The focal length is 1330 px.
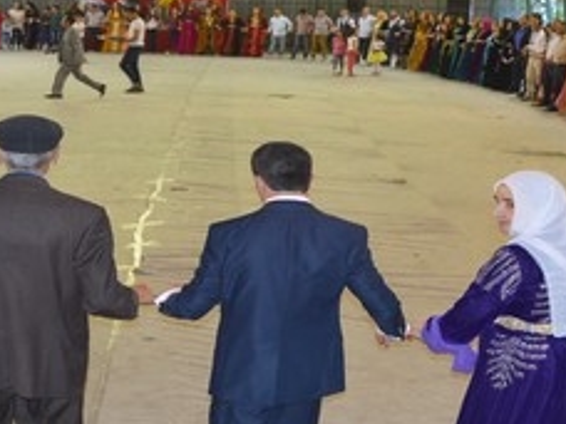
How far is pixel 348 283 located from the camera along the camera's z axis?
138 inches

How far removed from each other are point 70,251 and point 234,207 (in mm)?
6063

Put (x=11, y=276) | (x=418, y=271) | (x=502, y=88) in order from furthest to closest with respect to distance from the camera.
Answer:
(x=502, y=88) → (x=418, y=271) → (x=11, y=276)

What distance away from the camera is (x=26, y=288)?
3333 mm

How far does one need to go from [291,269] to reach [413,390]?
86.6 inches

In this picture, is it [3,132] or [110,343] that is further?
[110,343]

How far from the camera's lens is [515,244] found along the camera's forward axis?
349 centimetres

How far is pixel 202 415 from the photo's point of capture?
503cm

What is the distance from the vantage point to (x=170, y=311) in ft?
11.6

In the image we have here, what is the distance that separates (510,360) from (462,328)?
161 millimetres

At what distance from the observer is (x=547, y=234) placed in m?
3.46

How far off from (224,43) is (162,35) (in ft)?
5.13

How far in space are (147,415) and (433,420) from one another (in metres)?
1.09

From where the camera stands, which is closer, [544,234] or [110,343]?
[544,234]

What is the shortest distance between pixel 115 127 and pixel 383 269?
6.68 metres

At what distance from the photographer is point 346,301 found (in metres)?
6.95

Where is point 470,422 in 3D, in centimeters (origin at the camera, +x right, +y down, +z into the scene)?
(51, 58, 364)

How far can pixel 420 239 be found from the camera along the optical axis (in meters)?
8.76

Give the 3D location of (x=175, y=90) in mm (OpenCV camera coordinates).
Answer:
(-1613, -1818, 19771)

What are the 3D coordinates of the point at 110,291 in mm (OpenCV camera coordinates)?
(-440, 202, 3382)

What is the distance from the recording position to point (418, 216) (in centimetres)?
959

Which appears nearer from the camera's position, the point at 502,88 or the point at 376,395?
the point at 376,395

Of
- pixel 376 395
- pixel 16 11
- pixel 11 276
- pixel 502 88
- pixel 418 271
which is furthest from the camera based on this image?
pixel 16 11
